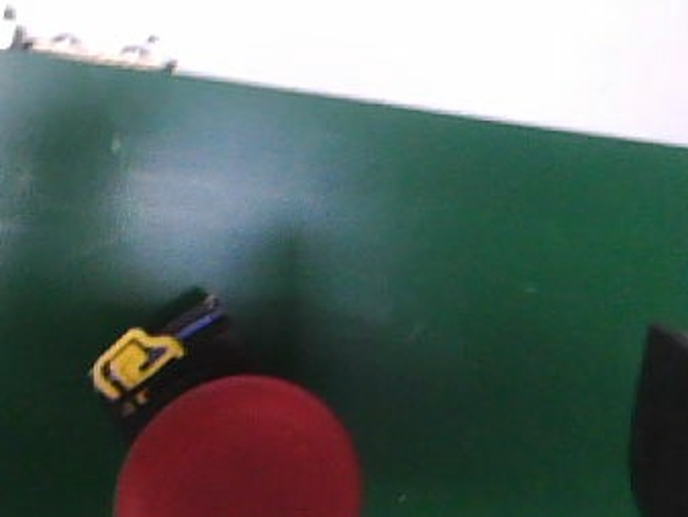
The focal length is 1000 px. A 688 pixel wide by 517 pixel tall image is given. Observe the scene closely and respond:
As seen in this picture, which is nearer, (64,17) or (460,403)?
(460,403)

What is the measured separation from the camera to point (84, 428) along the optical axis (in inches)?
8.83

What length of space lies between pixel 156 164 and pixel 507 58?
4.94 inches

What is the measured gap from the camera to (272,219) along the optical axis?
0.756 feet

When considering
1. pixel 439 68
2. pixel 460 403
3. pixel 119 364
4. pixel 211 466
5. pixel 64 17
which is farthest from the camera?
pixel 439 68

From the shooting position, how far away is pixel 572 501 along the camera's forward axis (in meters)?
0.255

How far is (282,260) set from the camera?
0.232 m

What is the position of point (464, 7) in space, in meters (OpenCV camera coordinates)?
(0.036, -0.075, 0.297)

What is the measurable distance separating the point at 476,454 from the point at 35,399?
0.342 ft

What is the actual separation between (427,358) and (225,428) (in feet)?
0.261

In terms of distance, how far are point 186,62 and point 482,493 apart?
13.9 centimetres

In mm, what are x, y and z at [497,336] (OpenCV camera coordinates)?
(37, 18, 247)

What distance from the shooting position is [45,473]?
0.223 meters

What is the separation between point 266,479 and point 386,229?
3.17 inches

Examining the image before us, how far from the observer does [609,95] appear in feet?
0.995

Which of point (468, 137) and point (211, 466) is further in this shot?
point (468, 137)

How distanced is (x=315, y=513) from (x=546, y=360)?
3.70 inches

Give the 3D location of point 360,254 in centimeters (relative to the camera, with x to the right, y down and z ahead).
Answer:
(0.4, -0.1, 23.6)

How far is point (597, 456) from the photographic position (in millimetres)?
256

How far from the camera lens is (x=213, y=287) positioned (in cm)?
22.9

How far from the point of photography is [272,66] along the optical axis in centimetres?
28.4

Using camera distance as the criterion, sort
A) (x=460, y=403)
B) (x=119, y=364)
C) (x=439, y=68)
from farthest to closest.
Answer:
(x=439, y=68), (x=460, y=403), (x=119, y=364)

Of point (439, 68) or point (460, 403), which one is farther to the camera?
point (439, 68)
